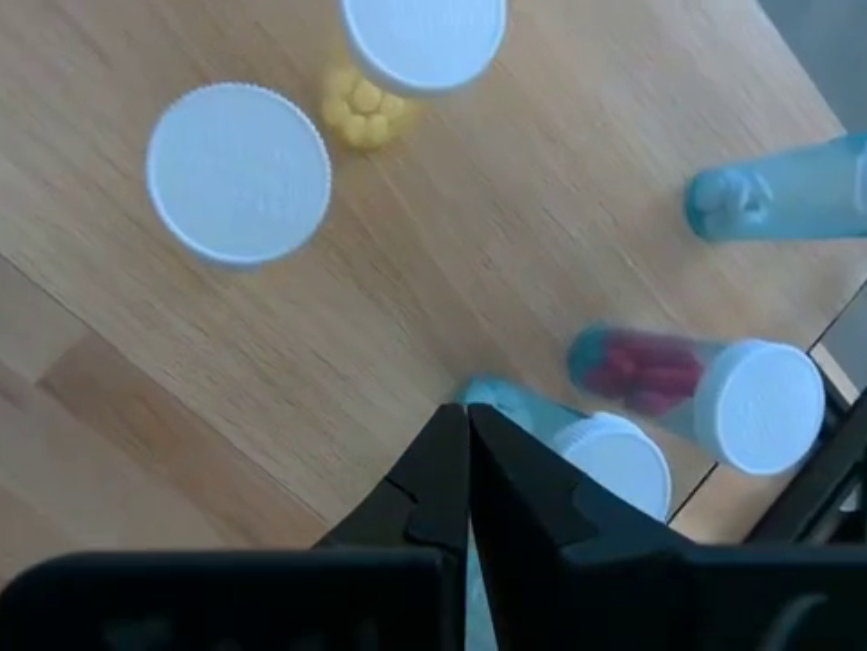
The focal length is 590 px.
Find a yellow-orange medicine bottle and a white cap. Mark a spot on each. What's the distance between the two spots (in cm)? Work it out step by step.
Yellow-orange medicine bottle: pixel (416, 47), depth ≈ 8.9 cm
White cap: pixel (235, 160), depth ≈ 8.4 cm
Difference across the image ≈ 3.2 cm
Depth difference = 8.9 − 8.4 = 0.5 cm
Total distance = √(difference across the image² + depth difference²) = √(3.2² + 0.5²) = 3.2 cm
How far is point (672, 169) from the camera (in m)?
0.173
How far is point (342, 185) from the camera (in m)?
0.149
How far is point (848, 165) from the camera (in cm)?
12.2
